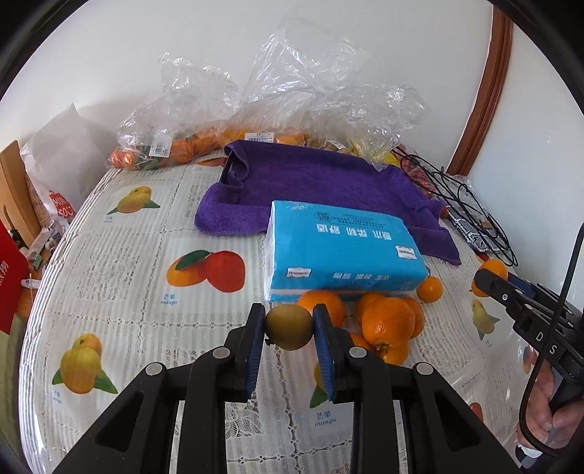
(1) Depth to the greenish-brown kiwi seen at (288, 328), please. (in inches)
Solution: 4.1 in.
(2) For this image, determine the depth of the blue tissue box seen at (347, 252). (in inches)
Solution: 7.2 in.
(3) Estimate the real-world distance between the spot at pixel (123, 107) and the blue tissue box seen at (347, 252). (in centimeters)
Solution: Roughly 57.4 cm.
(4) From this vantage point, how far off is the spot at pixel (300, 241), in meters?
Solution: About 0.182 m from the camera.
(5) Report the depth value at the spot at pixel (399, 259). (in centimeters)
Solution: It's about 19.1 cm away.
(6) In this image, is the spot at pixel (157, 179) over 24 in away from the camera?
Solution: No.
